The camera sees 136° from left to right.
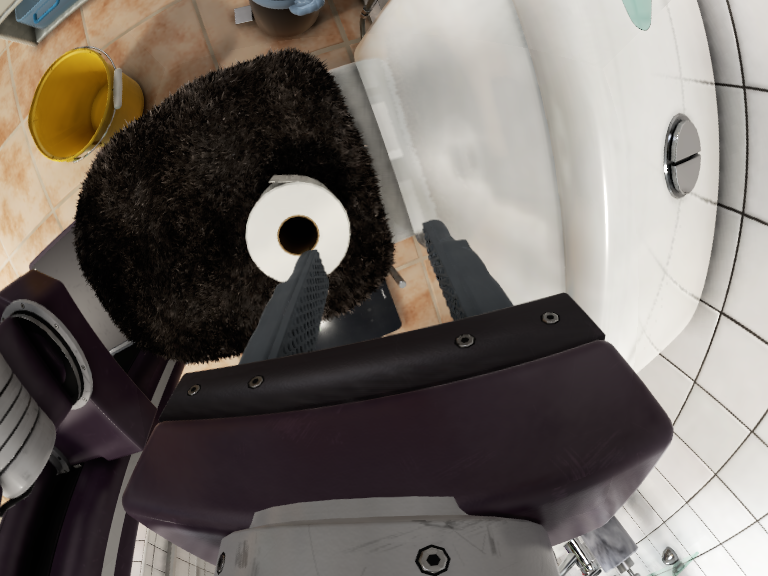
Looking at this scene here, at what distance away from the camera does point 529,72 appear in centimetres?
12.5

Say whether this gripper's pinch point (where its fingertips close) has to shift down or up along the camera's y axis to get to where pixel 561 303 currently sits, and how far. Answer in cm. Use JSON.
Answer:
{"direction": "down", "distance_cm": 2.3}

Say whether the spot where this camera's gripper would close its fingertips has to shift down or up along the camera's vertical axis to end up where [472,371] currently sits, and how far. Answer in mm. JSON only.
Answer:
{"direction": "down", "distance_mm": 36}

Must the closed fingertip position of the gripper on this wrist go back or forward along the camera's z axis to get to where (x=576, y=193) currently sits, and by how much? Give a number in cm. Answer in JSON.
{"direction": "back", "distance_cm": 5.0}

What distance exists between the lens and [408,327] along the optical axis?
1081mm

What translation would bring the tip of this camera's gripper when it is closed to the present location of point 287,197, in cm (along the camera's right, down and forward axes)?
(-9.0, -7.0, 11.7)

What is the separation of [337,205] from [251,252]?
10.1 cm

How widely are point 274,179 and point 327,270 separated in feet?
0.373

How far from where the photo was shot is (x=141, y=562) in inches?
25.78

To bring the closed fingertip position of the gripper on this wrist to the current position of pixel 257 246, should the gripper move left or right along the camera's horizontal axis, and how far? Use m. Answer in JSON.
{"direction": "left", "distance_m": 0.124}

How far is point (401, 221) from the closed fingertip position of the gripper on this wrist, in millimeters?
335

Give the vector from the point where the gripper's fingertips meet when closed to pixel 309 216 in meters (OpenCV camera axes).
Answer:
(-0.070, -0.053, 0.132)

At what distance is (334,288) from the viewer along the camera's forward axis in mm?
462

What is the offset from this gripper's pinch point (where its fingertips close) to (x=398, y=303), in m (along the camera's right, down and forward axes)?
(0.052, 0.069, 0.847)

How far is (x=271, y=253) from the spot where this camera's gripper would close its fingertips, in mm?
176

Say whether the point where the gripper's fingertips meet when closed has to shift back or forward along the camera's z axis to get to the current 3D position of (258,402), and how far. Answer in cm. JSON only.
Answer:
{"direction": "back", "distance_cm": 11.8}

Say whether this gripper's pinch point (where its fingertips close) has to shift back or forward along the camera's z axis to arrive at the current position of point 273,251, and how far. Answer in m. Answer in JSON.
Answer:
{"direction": "forward", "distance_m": 0.135}

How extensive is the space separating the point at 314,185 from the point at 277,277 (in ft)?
0.342

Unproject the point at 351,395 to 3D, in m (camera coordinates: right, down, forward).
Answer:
(-0.007, 0.022, 0.063)

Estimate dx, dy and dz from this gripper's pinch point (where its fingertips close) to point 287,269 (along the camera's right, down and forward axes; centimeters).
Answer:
(-9.6, 0.0, 14.8)
